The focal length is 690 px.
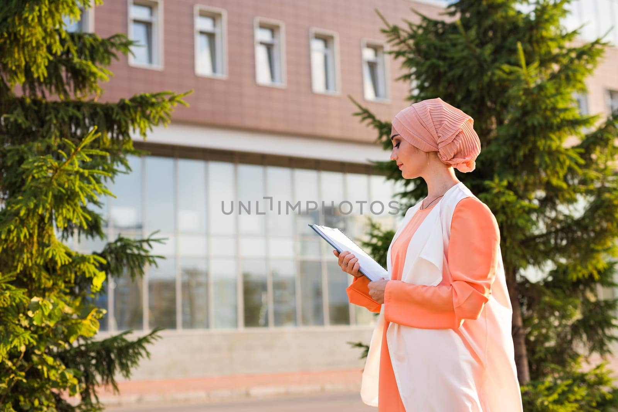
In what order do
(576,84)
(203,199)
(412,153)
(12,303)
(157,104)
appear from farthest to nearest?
(203,199) → (576,84) → (157,104) → (12,303) → (412,153)

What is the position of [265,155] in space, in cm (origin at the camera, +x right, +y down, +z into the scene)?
(-138, -162, 2197)

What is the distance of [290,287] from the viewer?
2217cm

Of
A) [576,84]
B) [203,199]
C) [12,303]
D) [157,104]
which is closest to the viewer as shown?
[12,303]

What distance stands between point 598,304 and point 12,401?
19.8ft

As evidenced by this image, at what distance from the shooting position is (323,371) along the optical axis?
2166 centimetres

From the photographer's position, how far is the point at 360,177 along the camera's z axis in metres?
23.9

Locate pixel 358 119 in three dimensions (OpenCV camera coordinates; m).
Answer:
(1.58, -2.80, 22.08)

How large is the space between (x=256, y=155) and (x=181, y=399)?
9031 mm

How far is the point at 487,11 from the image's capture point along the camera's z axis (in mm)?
7750

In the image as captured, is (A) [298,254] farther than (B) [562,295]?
Yes

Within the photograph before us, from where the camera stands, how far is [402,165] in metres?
2.59

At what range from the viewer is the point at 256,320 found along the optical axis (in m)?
21.4

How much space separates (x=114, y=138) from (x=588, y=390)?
16.9 ft

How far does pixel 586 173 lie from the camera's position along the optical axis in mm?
6965

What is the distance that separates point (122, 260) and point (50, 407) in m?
1.28

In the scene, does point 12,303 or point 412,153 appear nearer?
point 412,153

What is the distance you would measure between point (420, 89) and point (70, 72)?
3840 millimetres

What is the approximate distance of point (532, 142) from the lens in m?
6.78

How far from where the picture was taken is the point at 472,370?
229 centimetres

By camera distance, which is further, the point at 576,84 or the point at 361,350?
the point at 361,350

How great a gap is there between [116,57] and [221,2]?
15057 millimetres

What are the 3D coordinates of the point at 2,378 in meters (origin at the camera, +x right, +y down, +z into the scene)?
(-2.08, 1.17, 4.66)
